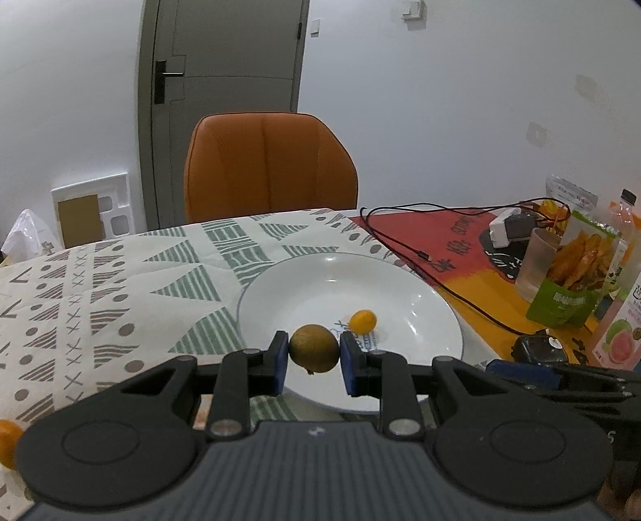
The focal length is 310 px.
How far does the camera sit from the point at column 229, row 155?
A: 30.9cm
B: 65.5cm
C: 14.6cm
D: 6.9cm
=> B
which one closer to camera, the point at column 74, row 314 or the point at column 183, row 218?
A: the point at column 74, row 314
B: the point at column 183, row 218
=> A
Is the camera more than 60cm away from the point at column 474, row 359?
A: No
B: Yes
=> A
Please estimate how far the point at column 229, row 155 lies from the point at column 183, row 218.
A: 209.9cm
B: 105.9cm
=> B
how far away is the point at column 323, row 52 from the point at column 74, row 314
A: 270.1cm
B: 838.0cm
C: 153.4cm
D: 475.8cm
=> C
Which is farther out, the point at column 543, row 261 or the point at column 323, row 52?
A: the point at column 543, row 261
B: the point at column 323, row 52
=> B
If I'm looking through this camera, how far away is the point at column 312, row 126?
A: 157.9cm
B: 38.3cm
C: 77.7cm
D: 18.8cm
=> C
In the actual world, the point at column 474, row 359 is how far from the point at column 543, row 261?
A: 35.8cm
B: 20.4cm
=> B
